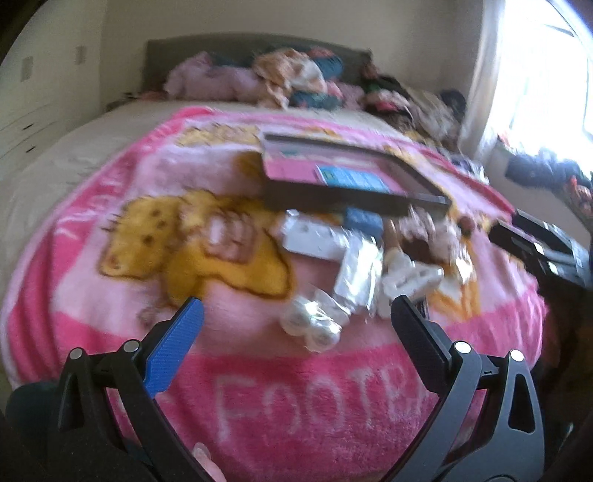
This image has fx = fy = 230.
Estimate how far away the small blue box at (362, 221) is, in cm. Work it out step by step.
Real size ≈ 4.5 cm
Edges: (344, 214), (382, 229)
Size in pixels = √((382 - 344)² + (229 - 214)²) = 41 px
Distance = focal length · real size / size in pixels = 230 · 4.5 / 41 = 25.2 cm
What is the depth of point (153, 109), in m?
0.895
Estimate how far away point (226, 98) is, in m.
1.105
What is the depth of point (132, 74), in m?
1.453
